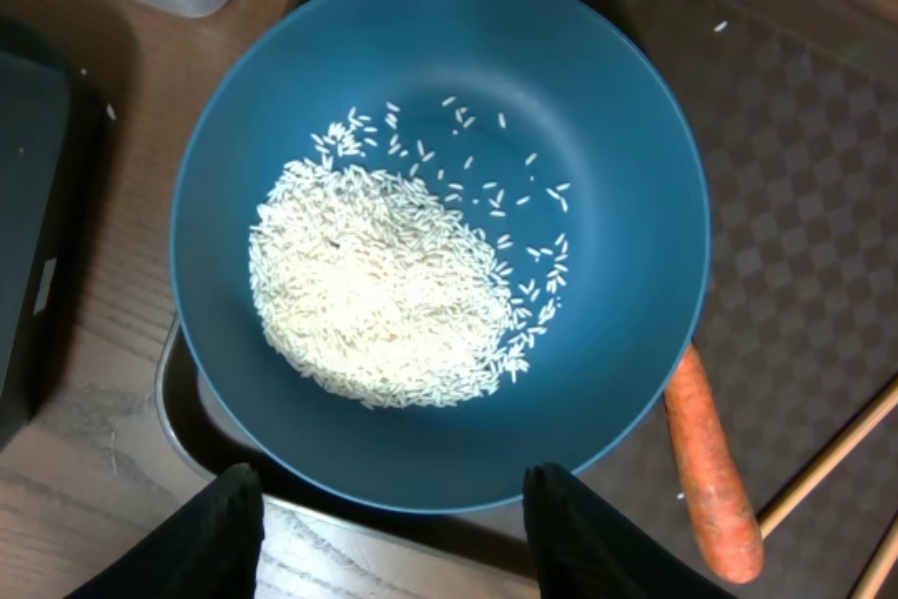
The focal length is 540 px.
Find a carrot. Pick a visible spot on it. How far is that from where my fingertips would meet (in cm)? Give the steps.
Where the fingertips would meet: pixel (389, 492), depth ~ 9.5 cm
Carrot: pixel (717, 499), depth ~ 25.0 cm
Ahead = object depth - fingertip depth = 25.0 - 9.5 = 15.5 cm
Right of the fingertips ~ 15.2 cm
Down from the fingertips ~ 6.0 cm
Total distance = sqrt(ahead**2 + right**2 + down**2) = sqrt(15.5**2 + 15.2**2 + 6.0**2) = 22.5 cm
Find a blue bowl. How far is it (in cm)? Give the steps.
Location: (536, 64)
Opposite edges: (172, 256), (707, 256)
Size in pixels = 707 - 172 = 535 px
Real size ~ 19.8 cm
Depth = focal length * real size / size in pixels = 540 * 19.8 / 535 = 20.0 cm
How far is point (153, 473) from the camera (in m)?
0.254
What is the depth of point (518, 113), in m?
0.232
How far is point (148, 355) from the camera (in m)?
0.245
